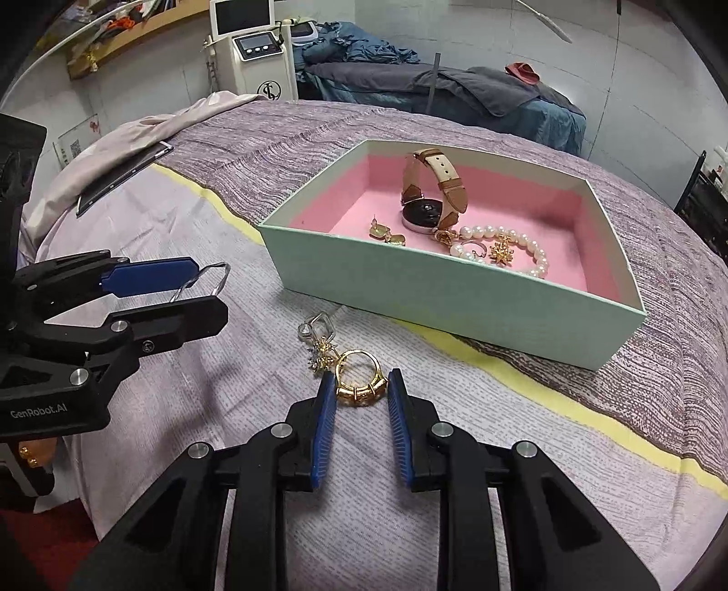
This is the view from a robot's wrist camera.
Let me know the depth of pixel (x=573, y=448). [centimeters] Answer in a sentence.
In camera coordinates, pixel (x=573, y=448) has a depth of 9.0 centimeters.

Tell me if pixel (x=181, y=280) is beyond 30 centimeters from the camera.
No.

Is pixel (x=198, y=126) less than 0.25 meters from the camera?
No.

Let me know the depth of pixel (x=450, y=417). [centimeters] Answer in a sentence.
Pixel (x=450, y=417) appears at a camera distance of 11.2 centimeters.

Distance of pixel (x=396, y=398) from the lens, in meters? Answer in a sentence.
The camera is separated from pixel (x=396, y=398) by 0.101 meters.

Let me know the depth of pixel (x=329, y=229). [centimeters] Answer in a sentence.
The estimated depth of pixel (x=329, y=229) from the camera is 20.5 centimeters.

